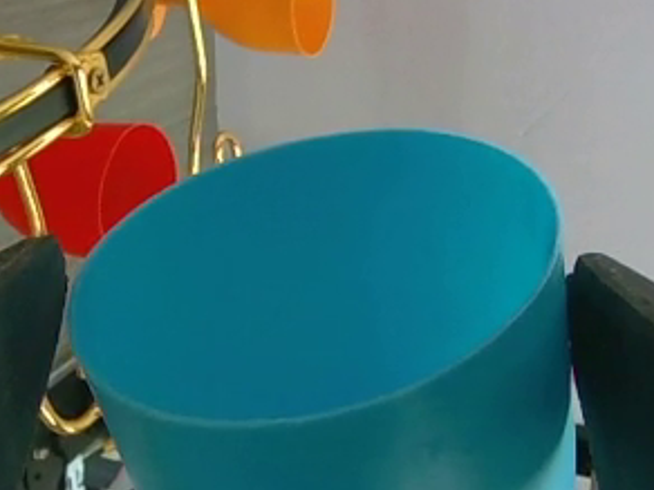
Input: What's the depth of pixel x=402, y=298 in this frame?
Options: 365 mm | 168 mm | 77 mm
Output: 168 mm
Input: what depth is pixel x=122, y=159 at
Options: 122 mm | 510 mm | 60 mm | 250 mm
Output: 510 mm
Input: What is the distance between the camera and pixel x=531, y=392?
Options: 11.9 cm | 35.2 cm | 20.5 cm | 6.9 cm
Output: 11.9 cm
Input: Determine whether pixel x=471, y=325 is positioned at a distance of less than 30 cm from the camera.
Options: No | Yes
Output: Yes
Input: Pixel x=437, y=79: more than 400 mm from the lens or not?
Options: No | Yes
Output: Yes
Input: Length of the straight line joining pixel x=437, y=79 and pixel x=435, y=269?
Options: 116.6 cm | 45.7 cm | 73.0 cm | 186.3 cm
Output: 73.0 cm
